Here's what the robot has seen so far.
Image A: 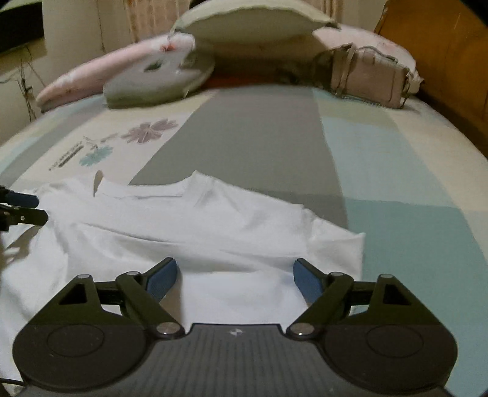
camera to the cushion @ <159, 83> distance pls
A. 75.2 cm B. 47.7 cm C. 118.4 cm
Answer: B
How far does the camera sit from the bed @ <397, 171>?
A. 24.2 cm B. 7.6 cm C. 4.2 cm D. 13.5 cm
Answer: A
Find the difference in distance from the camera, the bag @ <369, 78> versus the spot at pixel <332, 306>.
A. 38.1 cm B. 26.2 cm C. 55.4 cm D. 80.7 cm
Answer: A
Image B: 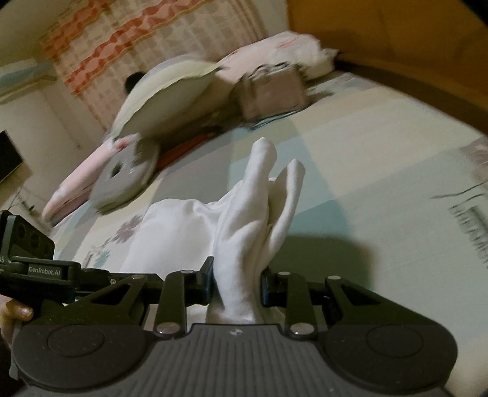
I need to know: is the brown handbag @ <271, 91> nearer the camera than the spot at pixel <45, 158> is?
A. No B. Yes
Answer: B
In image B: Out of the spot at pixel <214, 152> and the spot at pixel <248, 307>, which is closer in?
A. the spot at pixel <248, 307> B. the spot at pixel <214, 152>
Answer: A
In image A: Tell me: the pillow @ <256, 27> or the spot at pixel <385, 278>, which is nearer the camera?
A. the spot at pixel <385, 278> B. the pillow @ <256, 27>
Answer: A
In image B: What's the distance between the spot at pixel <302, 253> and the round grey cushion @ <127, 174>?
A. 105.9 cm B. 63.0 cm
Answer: B
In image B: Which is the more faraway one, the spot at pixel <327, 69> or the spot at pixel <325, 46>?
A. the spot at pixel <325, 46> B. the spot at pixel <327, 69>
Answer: A
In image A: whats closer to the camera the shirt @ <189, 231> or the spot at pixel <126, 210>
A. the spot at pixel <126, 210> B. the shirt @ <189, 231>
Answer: B
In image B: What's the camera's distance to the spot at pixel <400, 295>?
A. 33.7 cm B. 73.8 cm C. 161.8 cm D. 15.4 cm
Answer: D
